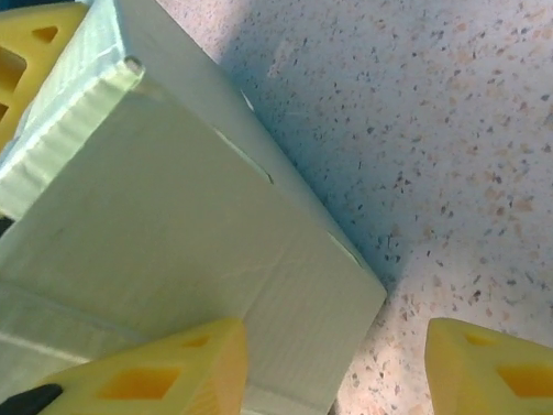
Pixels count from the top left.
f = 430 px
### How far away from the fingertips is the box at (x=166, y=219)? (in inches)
1.7 inches

